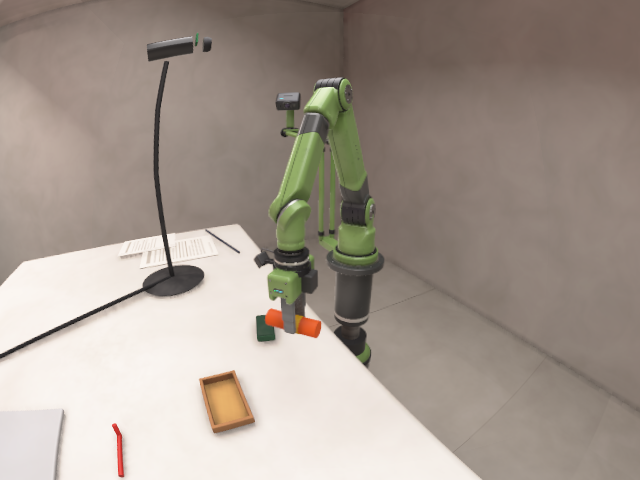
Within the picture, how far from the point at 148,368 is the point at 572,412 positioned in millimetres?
2051

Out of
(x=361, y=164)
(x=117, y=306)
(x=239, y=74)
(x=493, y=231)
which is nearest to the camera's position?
(x=361, y=164)

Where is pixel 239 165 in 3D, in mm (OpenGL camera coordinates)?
(-859, 795, -2947)

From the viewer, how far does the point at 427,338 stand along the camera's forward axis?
183.6 centimetres

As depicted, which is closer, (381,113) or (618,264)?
(618,264)

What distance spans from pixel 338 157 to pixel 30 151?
3.222m

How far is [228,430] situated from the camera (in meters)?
0.469

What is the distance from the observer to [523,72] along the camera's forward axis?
1351 mm

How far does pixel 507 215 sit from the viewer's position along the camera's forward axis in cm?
173.6

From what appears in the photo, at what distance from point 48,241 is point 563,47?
4.637 meters

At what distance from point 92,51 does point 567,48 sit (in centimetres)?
385.4

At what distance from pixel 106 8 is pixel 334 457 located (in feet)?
12.037

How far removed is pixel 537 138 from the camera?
1.410m

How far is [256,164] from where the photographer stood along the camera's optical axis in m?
3.033

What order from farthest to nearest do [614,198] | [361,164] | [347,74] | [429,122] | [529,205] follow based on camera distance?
[347,74] > [429,122] > [529,205] > [614,198] > [361,164]

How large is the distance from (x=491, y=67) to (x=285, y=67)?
2136mm

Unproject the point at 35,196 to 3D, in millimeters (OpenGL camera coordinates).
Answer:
(-2906, 444, -1923)

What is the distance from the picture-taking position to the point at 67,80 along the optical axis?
1753 mm

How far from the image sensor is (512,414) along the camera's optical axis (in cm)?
113.1

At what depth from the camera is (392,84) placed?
2.478 metres

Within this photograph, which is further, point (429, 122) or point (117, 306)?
point (429, 122)

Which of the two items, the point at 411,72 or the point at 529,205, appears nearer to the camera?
the point at 529,205

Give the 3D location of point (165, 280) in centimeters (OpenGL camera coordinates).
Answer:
(-59.0, -15.5, -99.5)
